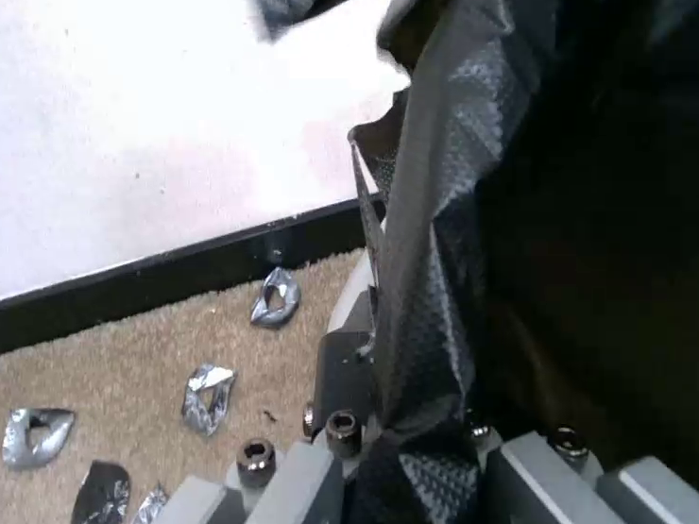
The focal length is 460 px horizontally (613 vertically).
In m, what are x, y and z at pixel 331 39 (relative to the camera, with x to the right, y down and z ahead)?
(-0.017, -0.153, 0.429)

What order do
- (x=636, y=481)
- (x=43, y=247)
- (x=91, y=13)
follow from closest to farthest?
(x=636, y=481)
(x=91, y=13)
(x=43, y=247)

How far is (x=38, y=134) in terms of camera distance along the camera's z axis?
0.41 meters

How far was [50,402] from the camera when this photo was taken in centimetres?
47.9

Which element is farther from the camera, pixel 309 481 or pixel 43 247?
pixel 43 247

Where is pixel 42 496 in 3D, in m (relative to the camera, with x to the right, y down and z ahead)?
(-0.287, 0.165, 0.425)

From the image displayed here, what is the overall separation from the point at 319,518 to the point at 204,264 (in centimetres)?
48.0

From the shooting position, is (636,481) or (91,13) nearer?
(636,481)

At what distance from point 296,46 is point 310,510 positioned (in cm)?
40.0

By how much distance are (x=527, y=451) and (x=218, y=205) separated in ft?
1.51

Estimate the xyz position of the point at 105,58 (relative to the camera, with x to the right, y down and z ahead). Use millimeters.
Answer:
(-203, -127, 388)

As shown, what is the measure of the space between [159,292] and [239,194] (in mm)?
131

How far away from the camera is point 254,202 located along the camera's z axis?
1.667ft

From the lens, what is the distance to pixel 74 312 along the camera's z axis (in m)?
0.51

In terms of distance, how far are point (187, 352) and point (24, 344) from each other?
19.0 centimetres

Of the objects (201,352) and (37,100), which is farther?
(201,352)

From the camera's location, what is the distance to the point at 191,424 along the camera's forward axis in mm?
454

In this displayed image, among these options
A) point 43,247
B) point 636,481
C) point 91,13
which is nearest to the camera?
point 636,481

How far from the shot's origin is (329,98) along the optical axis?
18.19 inches

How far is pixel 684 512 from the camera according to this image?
0.06 metres

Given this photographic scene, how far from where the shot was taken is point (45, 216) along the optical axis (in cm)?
45.1

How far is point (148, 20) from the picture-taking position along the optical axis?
38.1 centimetres

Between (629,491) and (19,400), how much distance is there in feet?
1.90
